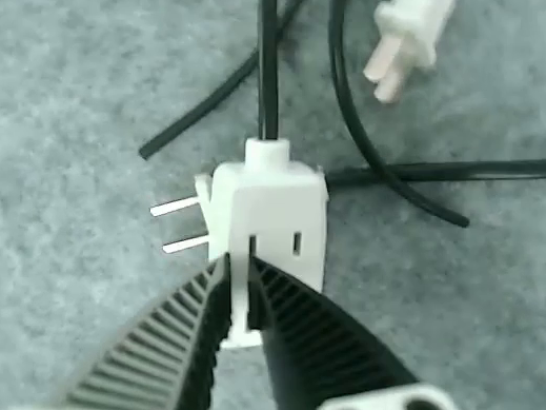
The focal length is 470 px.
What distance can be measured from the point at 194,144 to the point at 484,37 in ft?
0.310

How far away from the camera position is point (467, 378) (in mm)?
148

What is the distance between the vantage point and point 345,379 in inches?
3.36

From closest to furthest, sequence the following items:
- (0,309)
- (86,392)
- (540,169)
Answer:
1. (86,392)
2. (540,169)
3. (0,309)

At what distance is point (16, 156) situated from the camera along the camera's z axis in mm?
158

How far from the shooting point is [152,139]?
0.153 m

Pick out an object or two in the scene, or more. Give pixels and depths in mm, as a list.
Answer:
- small white two-prong plug (418, 13): 123 mm

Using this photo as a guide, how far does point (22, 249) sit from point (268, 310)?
0.325 ft

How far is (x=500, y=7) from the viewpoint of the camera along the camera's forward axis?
13.9 centimetres

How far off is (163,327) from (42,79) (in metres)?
0.103

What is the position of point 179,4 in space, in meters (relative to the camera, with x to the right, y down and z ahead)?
(-0.029, -0.063, 0.149)

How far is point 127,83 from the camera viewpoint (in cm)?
15.2

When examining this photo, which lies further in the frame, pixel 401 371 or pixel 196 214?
pixel 196 214

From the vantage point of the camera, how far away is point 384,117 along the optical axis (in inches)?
5.70

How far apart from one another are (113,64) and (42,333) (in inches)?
3.60

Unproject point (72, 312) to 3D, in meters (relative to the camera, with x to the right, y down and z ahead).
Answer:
(-0.066, 0.035, 0.160)

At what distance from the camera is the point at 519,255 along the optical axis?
144 millimetres

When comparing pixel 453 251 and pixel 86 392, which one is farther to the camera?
pixel 453 251
